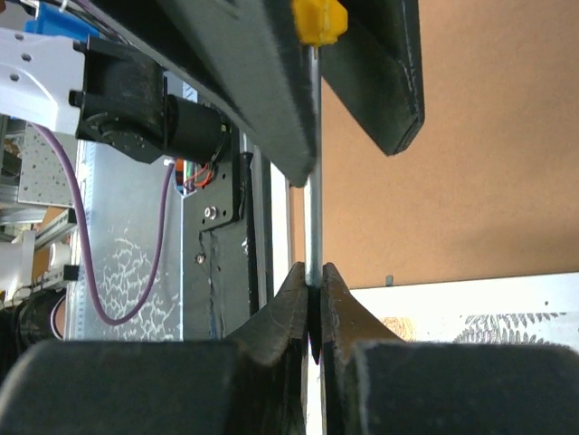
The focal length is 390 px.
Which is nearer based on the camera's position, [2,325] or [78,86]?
[78,86]

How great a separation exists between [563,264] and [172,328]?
41.4 cm

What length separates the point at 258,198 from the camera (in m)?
0.390

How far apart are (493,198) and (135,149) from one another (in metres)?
0.302

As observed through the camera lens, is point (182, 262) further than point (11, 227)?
No

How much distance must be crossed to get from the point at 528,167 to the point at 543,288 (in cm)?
6.2

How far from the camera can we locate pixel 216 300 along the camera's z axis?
0.413 m

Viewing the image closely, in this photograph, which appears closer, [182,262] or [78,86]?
[78,86]

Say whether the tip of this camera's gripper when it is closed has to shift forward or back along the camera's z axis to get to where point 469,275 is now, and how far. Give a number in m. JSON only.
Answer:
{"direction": "forward", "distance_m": 0.059}

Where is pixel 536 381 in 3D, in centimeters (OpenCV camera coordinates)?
(2.0, 1.3, 3.0)

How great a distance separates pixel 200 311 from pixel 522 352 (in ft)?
1.399

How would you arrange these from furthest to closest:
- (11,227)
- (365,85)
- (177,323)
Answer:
1. (11,227)
2. (177,323)
3. (365,85)

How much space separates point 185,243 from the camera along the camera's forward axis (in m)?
0.474

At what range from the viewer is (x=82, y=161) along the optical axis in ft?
2.726

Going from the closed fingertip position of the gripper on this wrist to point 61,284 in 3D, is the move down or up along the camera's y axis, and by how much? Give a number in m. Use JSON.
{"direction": "down", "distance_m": 0.107}

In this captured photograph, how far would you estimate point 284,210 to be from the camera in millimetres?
356

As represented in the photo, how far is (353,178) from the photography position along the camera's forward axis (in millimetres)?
279

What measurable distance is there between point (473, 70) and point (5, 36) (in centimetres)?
33.0

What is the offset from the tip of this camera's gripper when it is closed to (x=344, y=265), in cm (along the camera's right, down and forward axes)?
(2.9, 1.4, 12.6)

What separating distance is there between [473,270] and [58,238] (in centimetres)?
88.8

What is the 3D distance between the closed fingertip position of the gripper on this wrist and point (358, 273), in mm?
122

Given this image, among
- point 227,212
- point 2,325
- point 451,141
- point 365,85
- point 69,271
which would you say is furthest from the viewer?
point 2,325

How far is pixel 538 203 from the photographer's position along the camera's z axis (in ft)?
0.614

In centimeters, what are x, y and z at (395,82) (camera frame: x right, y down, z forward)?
(2.6, -3.3, 9.4)

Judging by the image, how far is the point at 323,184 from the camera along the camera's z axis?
0.300 metres

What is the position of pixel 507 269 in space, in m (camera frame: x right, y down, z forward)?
(0.113, 0.027, 0.194)

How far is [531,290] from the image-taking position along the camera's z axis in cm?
18.1
